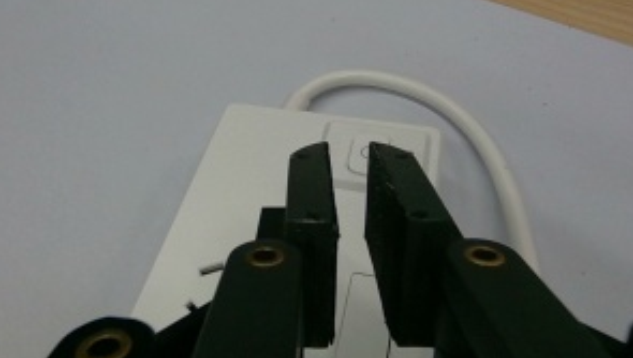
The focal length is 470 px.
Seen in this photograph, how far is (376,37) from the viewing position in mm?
238

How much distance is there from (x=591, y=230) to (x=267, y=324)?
0.154 metres

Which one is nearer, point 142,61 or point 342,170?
point 342,170

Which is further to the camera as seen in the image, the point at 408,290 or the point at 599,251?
the point at 599,251

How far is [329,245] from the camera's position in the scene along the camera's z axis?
7.6 centimetres

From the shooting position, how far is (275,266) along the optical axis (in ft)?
0.223

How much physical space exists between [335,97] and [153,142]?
0.283 feet

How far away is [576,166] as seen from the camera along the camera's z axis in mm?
186

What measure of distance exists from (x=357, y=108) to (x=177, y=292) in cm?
11.3

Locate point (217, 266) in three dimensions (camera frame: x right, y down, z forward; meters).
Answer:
(-0.031, 0.027, 0.147)

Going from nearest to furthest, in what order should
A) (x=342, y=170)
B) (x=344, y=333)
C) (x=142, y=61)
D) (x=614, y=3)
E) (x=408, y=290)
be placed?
(x=408, y=290), (x=344, y=333), (x=342, y=170), (x=142, y=61), (x=614, y=3)

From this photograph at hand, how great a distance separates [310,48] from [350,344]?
157 millimetres

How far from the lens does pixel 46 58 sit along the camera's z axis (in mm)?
251

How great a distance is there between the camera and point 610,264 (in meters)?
0.163

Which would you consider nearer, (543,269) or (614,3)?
(543,269)

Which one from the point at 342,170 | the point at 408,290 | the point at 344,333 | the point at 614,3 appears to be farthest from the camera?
the point at 614,3

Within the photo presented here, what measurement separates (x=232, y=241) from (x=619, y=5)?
266 mm

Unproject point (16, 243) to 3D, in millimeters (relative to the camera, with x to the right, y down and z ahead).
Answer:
(-121, 26, 185)

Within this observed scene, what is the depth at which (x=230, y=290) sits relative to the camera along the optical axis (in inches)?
2.49

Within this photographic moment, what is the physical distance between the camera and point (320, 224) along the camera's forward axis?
0.247 ft

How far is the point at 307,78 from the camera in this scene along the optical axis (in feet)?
0.739

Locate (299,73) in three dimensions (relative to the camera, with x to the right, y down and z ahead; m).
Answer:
(-0.009, -0.052, 0.228)
